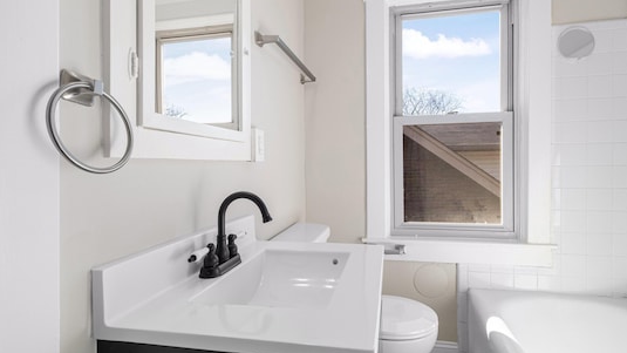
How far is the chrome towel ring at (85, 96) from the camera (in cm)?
57.9
